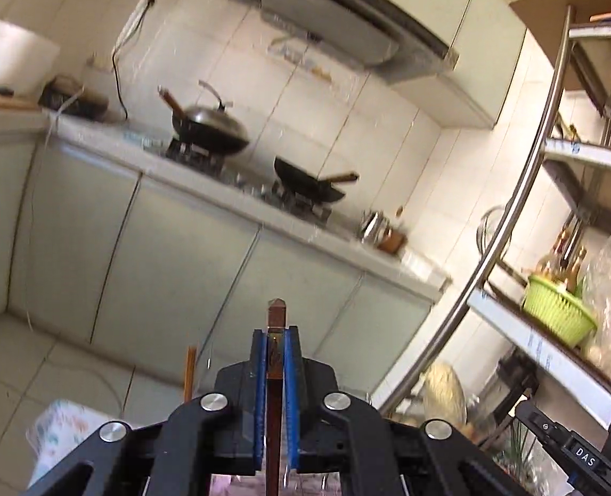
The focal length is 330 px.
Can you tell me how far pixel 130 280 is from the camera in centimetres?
92.8

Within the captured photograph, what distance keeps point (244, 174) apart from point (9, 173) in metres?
0.999

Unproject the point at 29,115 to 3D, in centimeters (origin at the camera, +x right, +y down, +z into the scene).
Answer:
(-71.9, -36.4, 58.4)

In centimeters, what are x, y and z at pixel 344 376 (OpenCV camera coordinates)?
(16.6, 52.2, 126.5)

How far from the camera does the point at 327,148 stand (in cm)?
150.8

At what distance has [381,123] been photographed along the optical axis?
1.529 metres

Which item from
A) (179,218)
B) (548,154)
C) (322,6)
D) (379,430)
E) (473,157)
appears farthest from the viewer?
(473,157)

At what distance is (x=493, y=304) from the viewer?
59.0cm

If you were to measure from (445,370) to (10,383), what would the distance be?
123.1 cm

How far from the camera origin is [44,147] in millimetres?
715

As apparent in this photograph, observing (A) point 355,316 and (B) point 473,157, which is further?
(B) point 473,157

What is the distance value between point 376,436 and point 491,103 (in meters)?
1.557

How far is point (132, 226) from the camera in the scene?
0.877 meters

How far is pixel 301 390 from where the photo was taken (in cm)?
8.3

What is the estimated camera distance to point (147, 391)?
3.294 ft

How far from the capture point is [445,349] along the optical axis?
3.613 feet

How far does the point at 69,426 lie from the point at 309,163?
1402 millimetres

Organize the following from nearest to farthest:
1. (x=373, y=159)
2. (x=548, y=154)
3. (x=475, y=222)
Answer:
1. (x=548, y=154)
2. (x=475, y=222)
3. (x=373, y=159)

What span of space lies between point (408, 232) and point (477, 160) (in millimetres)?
498

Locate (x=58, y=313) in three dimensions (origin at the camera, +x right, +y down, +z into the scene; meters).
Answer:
(-0.859, 0.230, 0.895)

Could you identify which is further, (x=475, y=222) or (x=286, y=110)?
(x=286, y=110)

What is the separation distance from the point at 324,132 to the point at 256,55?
481mm

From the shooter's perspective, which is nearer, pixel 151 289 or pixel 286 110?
pixel 151 289
